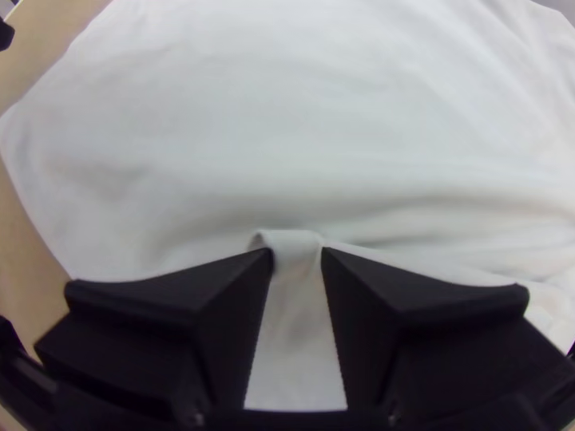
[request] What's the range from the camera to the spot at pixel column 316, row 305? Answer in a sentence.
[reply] I'd estimate 132 millimetres.
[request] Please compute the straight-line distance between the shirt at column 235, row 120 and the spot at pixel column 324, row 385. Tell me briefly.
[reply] Roughly 153 millimetres.
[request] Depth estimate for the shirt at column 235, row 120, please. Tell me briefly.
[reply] 137 millimetres or so.
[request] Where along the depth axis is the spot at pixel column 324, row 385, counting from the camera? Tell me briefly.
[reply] 131 millimetres or so.
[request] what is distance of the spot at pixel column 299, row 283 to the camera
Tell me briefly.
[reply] Estimated at 131 millimetres.
